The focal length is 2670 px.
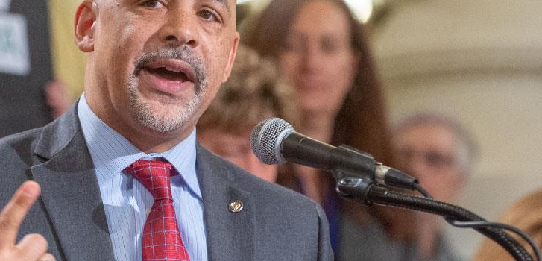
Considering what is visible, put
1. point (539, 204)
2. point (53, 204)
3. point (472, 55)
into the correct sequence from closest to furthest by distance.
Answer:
point (53, 204)
point (539, 204)
point (472, 55)

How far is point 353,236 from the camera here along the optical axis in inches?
285

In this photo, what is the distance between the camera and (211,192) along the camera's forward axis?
430cm

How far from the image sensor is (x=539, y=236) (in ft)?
22.8

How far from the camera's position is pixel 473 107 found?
1071 centimetres

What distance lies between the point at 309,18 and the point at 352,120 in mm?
389

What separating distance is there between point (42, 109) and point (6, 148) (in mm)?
2414

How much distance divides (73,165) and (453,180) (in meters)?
4.71

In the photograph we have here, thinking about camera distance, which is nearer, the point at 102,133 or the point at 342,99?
the point at 102,133

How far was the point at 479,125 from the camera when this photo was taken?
35.0 feet

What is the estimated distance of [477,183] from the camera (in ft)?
33.1

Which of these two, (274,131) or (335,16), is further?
(335,16)

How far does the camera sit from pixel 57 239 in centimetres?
397

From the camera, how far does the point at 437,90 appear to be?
10.8 metres

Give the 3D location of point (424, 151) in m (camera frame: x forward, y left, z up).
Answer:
(8.82, -0.51, -0.07)

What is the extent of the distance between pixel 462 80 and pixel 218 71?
257 inches

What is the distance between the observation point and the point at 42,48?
6.77 metres

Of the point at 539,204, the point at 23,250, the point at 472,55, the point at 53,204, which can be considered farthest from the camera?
the point at 472,55

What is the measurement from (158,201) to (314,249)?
16.2 inches

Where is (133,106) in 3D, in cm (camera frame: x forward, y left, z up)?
(412, 21, 4)

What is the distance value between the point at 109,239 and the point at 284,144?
30cm

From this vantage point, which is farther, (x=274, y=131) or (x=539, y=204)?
(x=539, y=204)

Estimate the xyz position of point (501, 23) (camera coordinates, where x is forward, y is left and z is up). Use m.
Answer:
(10.70, -0.92, 0.43)
